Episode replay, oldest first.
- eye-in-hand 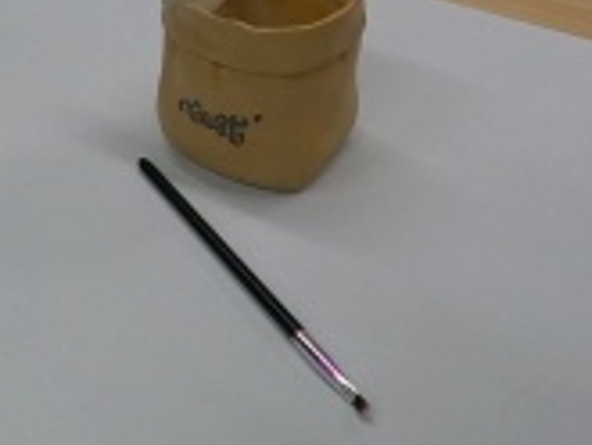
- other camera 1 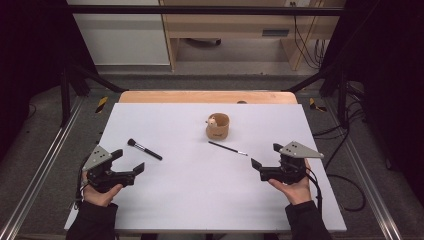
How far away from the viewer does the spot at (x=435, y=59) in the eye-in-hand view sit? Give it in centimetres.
40 cm
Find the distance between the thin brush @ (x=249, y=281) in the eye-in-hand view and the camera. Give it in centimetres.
28 cm
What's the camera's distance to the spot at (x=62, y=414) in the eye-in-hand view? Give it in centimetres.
24 cm
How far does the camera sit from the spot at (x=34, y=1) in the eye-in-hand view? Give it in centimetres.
44 cm
